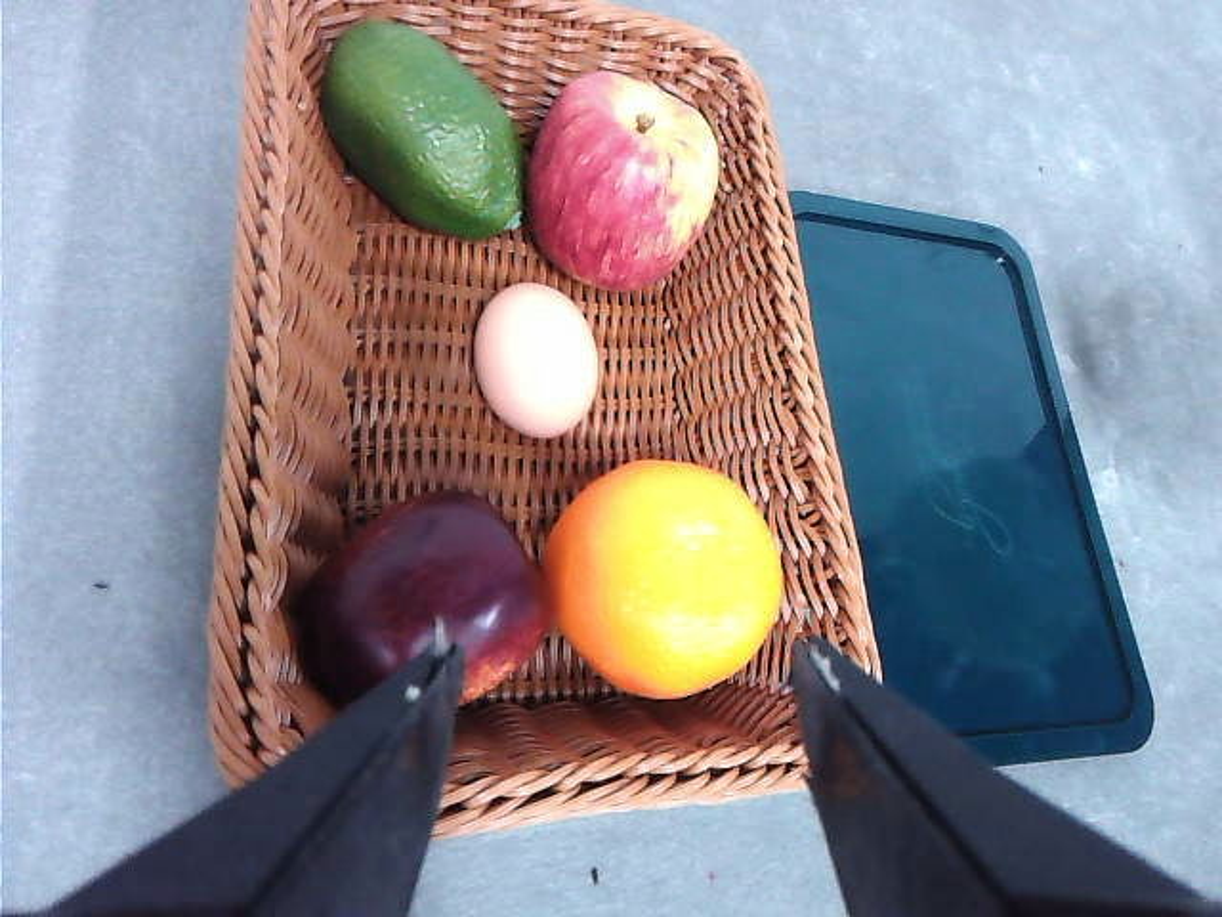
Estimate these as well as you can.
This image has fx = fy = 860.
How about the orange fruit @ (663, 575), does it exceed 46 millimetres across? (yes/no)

yes

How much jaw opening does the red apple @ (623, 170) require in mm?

67

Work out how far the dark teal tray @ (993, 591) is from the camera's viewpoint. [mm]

391

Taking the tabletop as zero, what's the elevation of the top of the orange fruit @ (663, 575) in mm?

75

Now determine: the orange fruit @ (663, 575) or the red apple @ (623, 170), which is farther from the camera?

red apple

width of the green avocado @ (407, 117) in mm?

54

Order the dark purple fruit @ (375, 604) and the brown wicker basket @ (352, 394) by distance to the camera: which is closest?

dark purple fruit

